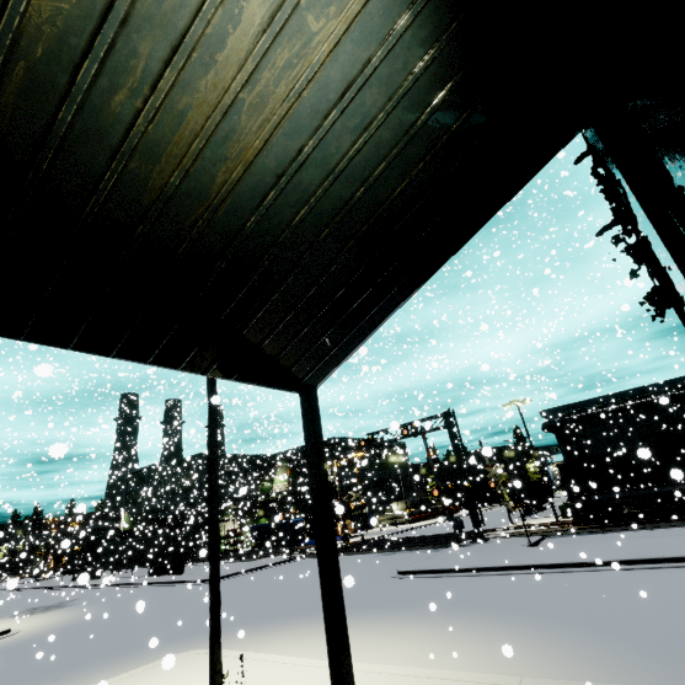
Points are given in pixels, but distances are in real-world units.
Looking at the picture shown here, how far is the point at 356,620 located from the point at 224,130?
49.4 ft

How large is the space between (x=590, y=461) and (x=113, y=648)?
100 feet

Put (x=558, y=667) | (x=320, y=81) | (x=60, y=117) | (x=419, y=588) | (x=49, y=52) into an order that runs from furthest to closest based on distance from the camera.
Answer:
(x=419, y=588) → (x=558, y=667) → (x=320, y=81) → (x=60, y=117) → (x=49, y=52)

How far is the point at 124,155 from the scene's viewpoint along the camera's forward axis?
3.38 metres

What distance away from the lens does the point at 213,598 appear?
8.16m

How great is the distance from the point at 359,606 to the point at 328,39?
17.4m

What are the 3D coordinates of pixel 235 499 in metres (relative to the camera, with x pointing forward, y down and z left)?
(66.84, 26.52, 18.40)

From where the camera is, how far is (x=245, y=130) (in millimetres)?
3706

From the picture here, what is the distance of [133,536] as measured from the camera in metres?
61.4

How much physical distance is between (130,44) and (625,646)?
41.9 ft

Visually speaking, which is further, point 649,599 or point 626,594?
point 626,594

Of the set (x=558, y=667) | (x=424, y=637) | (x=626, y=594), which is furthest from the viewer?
(x=626, y=594)

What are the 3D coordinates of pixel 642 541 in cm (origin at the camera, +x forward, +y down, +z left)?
(1879, 900, -1355)

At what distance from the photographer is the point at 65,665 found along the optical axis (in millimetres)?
12901

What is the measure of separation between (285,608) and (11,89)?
757 inches

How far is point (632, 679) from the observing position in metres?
7.28

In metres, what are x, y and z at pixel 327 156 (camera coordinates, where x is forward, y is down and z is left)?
(4.30, -2.07, 0.18)

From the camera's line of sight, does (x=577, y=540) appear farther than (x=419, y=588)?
Yes

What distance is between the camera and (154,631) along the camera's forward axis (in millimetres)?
16010

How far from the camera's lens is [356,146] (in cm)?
438

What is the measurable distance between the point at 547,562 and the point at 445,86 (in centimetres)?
1876

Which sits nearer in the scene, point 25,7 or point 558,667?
point 25,7

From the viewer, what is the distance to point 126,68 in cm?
296
